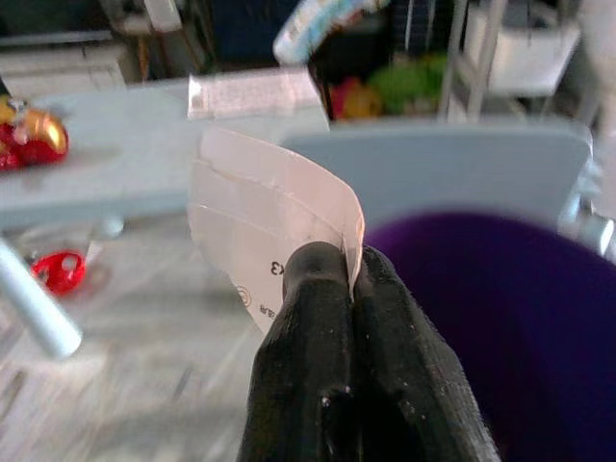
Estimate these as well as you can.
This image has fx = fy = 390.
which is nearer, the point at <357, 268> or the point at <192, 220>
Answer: The point at <357, 268>.
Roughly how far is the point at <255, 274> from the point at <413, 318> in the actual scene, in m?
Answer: About 0.081 meters.
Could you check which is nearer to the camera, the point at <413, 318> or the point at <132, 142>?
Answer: The point at <413, 318>.
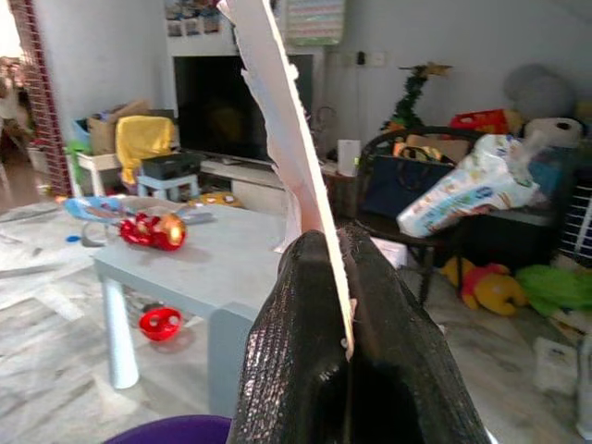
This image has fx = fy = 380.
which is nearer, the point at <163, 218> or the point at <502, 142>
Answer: The point at <163, 218>.
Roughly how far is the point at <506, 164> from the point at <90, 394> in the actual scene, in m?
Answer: About 1.462 meters.
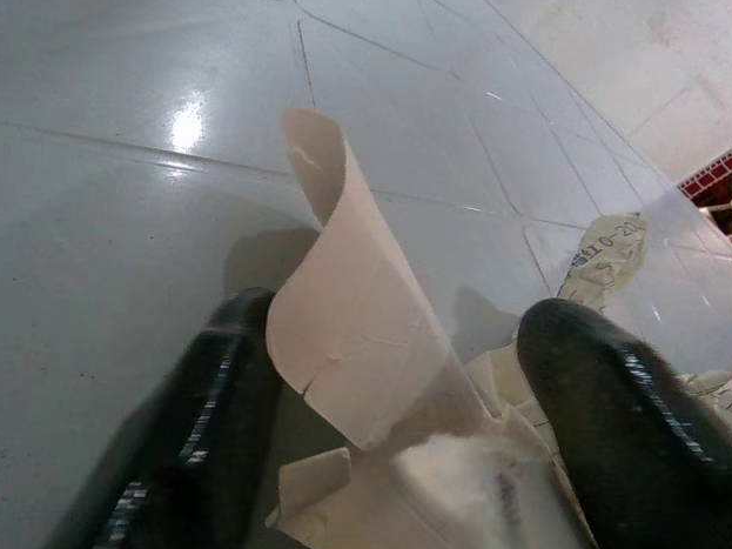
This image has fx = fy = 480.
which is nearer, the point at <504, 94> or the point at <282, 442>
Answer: The point at <282, 442>.
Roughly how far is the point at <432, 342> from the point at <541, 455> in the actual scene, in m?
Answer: About 0.030 meters.
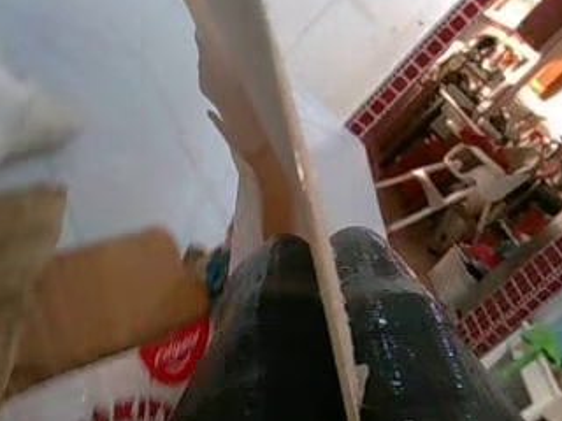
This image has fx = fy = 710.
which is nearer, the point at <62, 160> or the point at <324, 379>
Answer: The point at <324, 379>.
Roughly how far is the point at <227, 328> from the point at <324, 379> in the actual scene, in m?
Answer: About 0.011 meters.
